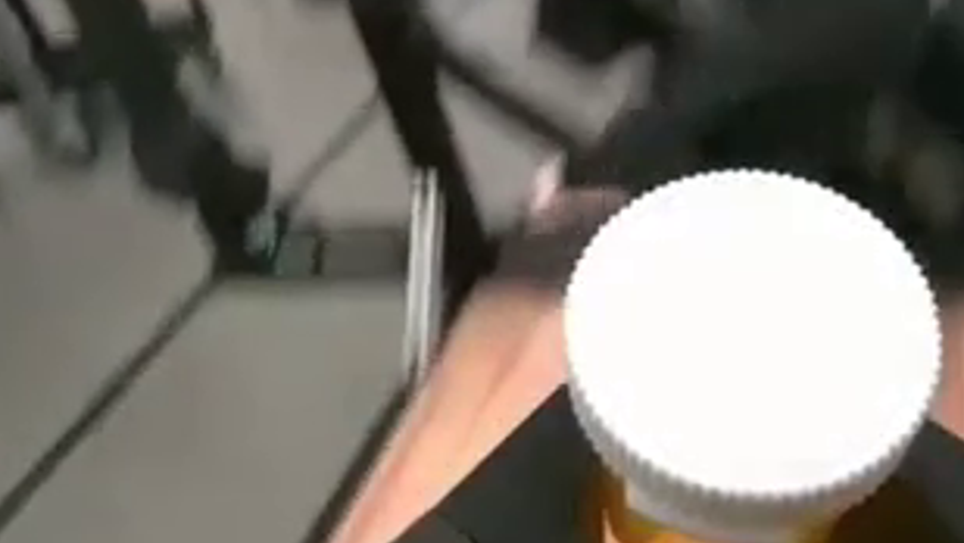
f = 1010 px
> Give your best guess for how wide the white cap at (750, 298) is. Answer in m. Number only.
0.026
